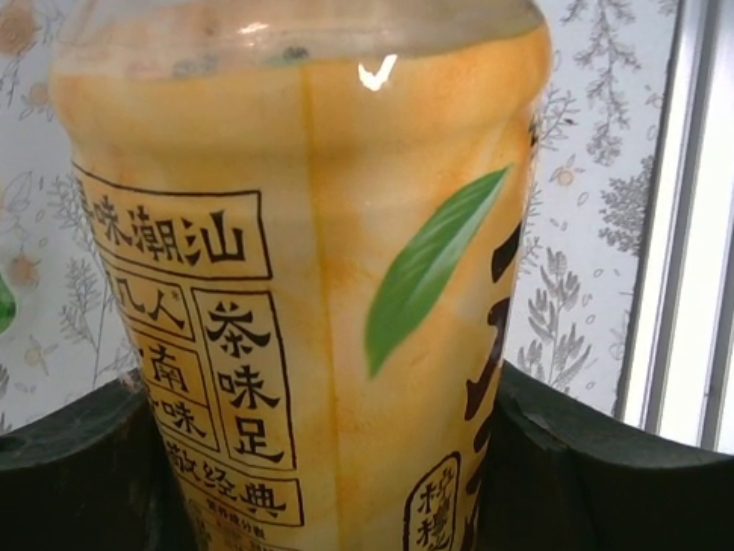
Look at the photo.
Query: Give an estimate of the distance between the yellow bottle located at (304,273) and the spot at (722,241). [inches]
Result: 12.8 in
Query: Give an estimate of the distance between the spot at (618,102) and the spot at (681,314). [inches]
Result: 4.6 in
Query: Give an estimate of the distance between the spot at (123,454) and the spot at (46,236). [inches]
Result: 11.6 in
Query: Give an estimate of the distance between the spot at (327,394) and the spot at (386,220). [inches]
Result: 0.9 in
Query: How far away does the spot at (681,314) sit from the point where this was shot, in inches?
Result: 12.7 in
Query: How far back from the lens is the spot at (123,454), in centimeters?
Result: 7.9 cm
